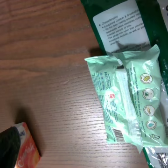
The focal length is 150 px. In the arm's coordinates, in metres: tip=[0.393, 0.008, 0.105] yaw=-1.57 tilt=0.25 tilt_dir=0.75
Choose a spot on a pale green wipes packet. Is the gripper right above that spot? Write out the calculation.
Pale green wipes packet: at (130, 99)
Going straight down, the gripper lands at: (105, 95)
Offset right in the picture: about 0.028 m
Offset up in the picture: about -0.002 m
Picture right, in the arm's axes = (cos(yaw), sin(yaw)) = (cos(-1.57), sin(-1.57)) = (0.001, -1.000)
Picture up, in the arm's axes = (-sin(yaw), cos(yaw)) = (1.000, 0.001)
Move = offset right * picture right + offset up * picture up = 0.028 * (0.001, -1.000) + (-0.002) * (1.000, 0.001) = (-0.002, -0.028) m
Target = tip + move = (0.393, 0.008) + (-0.002, -0.028) = (0.391, -0.020) m
Distance to move = sqrt((-0.002)^2 + (-0.028)^2) = 0.028 m
Lined up (within 0.02 m)? 0.028 >= 0.02, so no
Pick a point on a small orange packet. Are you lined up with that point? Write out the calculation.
Small orange packet: at (25, 150)
Going straight down, the gripper lands at: (105, 95)
Offset right in the picture: about -0.119 m
Offset up in the picture: about -0.098 m
Picture right, in the arm's axes = (cos(yaw), sin(yaw)) = (cos(-1.57), sin(-1.57)) = (0.001, -1.000)
Picture up, in the arm's axes = (-sin(yaw), cos(yaw)) = (1.000, 0.001)
Move = offset right * picture right + offset up * picture up = -0.119 * (0.001, -1.000) + (-0.098) * (1.000, 0.001) = (-0.098, 0.119) m
Target = tip + move = (0.393, 0.008) + (-0.098, 0.119) = (0.295, 0.127) m
Distance to move = sqrt((-0.098)^2 + 0.119^2) = 0.154 m
Lined up (within 0.02 m)? 0.154 >= 0.02, so no
